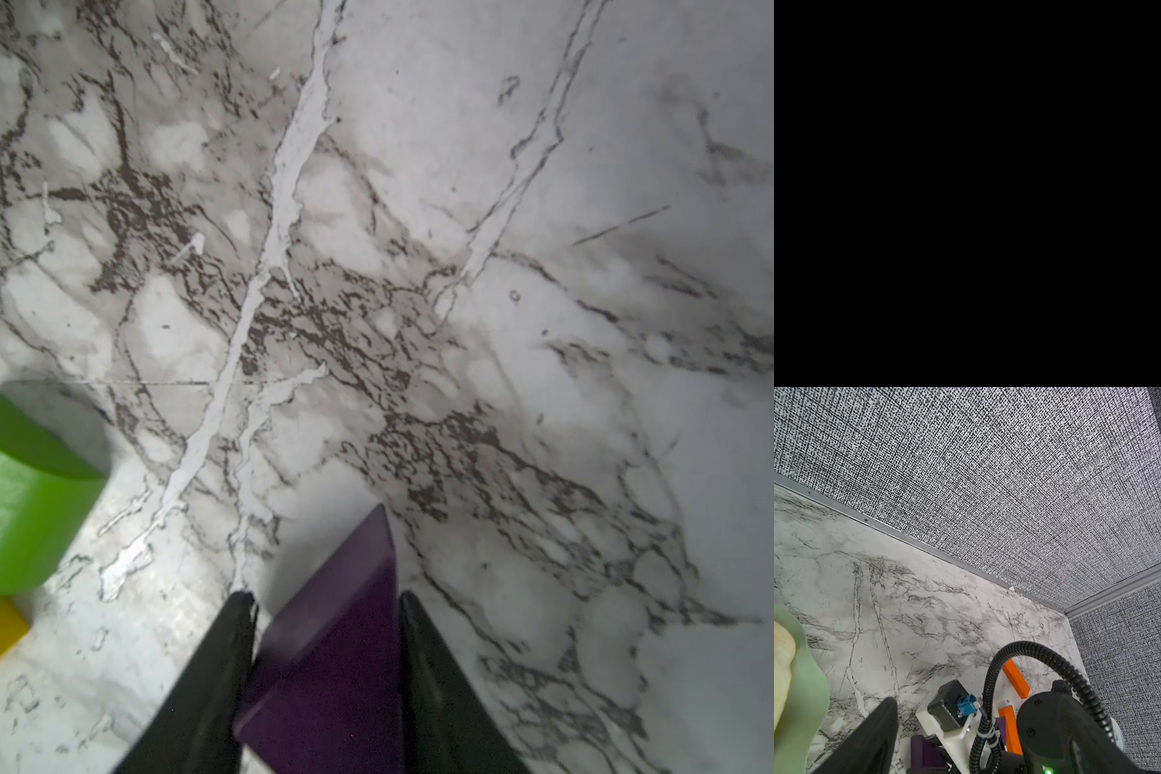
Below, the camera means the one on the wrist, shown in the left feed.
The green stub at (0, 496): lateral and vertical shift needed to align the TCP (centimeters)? 6.9 centimeters left and 2.6 centimeters up to line up with the green stub at (0, 496).
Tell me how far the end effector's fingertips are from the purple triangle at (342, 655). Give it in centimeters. It's 2.3 centimeters.
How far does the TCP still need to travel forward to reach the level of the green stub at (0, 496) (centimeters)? 0.8 centimeters from the fingertips.
